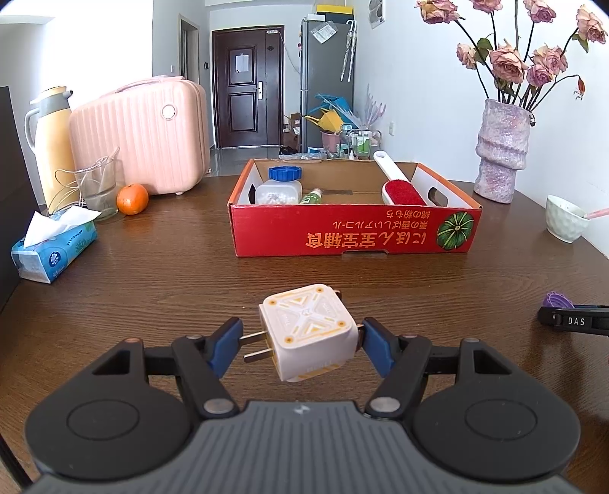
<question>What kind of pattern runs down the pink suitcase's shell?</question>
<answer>Ribbed</answer>
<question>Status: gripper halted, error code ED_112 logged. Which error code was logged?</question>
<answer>The logged error code is ED_112.</answer>
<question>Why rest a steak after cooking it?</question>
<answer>To keep its juices in</answer>
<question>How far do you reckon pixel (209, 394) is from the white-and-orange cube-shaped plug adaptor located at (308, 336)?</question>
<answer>The distance is about 0.070 meters.</answer>
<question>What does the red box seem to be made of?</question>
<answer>It seems to be made of cardboard.</answer>
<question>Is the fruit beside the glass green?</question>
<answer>Orange</answer>
